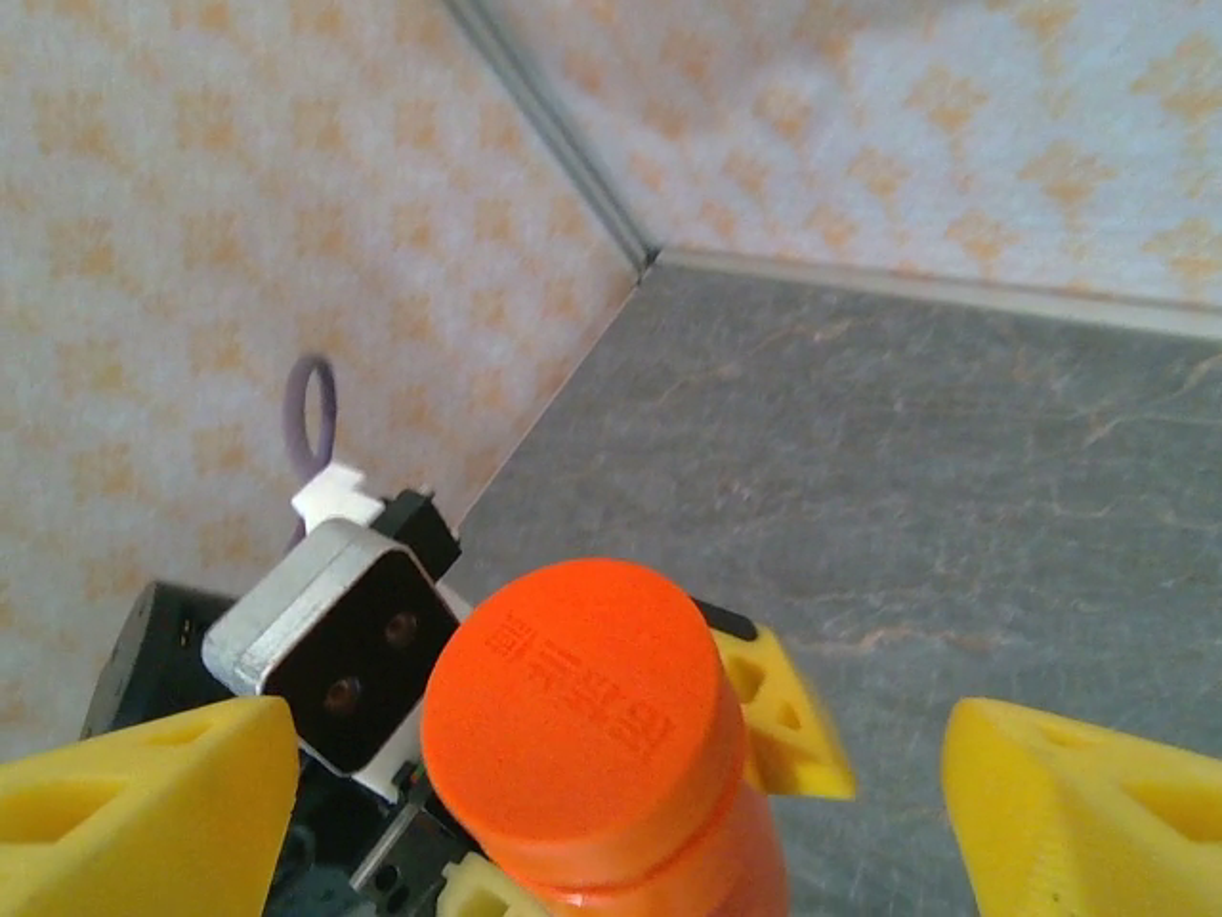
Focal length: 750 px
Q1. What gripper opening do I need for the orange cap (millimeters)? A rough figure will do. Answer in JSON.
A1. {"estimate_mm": 45}

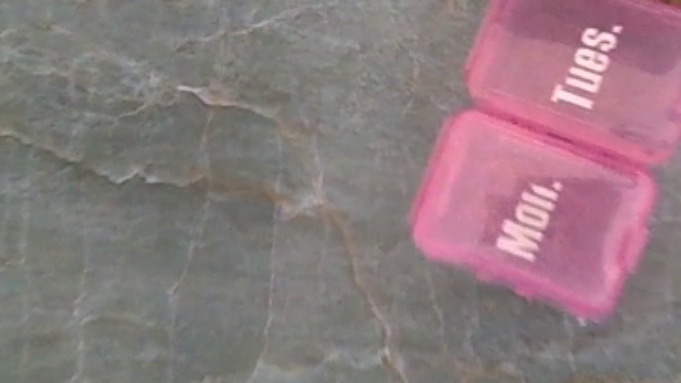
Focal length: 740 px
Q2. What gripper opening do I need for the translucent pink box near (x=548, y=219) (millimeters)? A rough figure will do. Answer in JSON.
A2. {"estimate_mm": 27}

